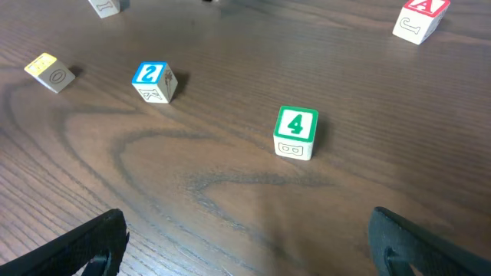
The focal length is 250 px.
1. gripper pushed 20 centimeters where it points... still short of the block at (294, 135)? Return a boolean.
False
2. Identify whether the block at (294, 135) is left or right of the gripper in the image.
Right
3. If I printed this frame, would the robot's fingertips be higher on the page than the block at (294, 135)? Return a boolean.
False
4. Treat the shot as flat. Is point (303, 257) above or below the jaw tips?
Below
